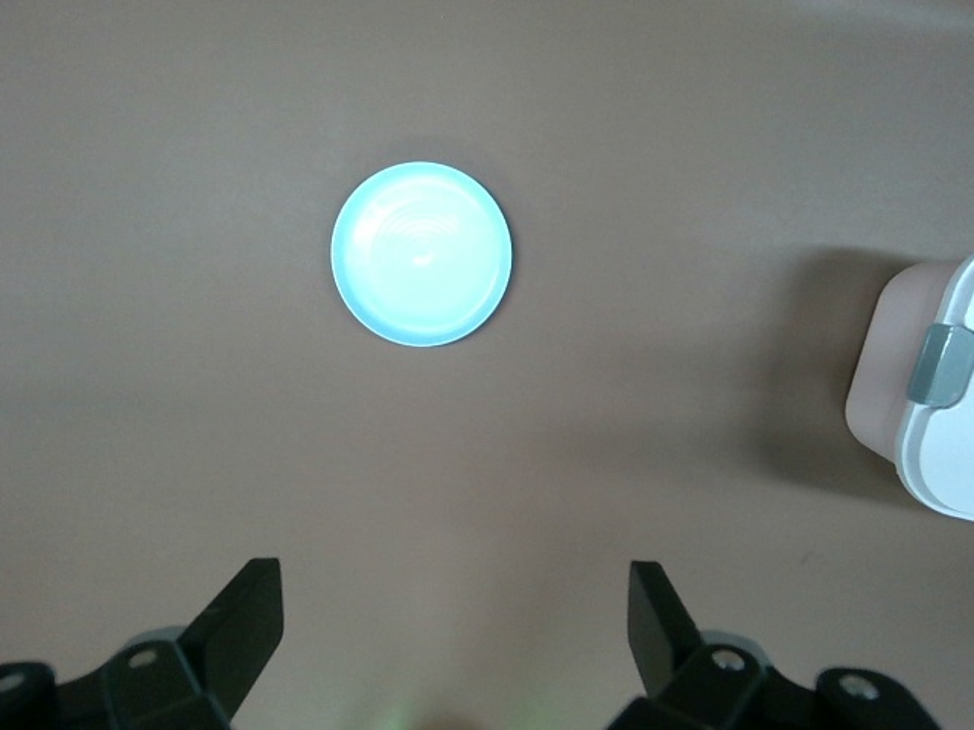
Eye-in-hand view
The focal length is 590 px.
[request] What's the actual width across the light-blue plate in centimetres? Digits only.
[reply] 18.6
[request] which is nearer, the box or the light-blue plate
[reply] box
